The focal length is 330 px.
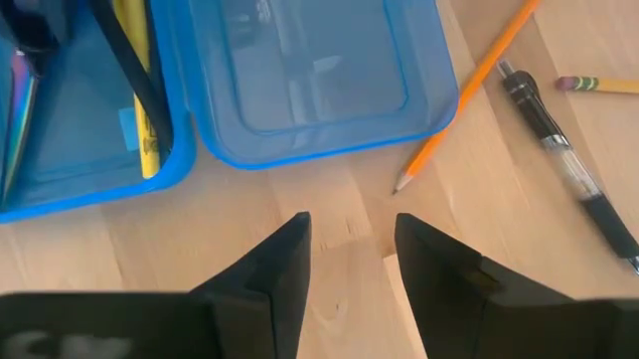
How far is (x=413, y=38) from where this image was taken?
8.03 inches

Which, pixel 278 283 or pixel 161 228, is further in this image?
pixel 161 228

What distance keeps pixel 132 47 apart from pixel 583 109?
27.2 centimetres

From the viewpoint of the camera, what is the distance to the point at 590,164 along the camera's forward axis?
0.643ft

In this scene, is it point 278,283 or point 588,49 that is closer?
point 278,283

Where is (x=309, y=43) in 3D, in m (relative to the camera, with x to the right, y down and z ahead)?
(-0.006, -0.084, 0.201)

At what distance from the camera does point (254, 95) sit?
194 mm

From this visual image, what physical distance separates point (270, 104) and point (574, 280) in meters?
0.203

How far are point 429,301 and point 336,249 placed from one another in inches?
4.09

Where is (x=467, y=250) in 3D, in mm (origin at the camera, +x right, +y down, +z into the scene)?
(35, 17, 77)

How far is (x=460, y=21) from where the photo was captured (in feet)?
0.685

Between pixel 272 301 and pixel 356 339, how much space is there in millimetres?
131

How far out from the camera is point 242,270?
6.7 centimetres

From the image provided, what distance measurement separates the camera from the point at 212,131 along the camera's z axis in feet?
0.616

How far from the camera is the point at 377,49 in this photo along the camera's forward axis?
202 millimetres

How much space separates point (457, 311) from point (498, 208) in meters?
0.144

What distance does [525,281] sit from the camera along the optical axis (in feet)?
0.204

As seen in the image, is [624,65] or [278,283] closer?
[278,283]

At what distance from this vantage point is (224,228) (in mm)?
182

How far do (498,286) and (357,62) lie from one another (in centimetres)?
16.7

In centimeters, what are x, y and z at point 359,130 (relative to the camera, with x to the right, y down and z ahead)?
(2.4, -2.9, 19.3)
